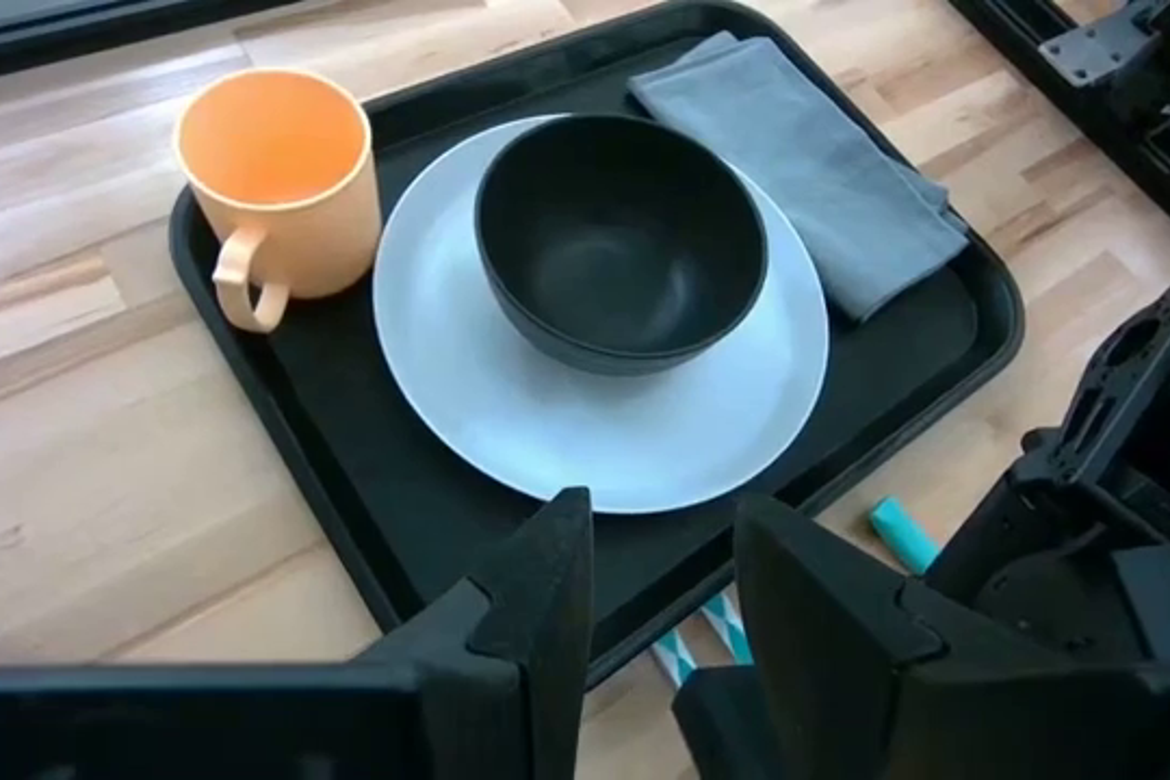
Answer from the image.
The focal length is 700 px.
Imagine wiping the image blank with a sideways stroke beginning at the right border. Does the cup vanish ahead of the centre point?

No

Would the cup be cut away before the middle if you cropped the photo bit by bit from its left side?

Yes

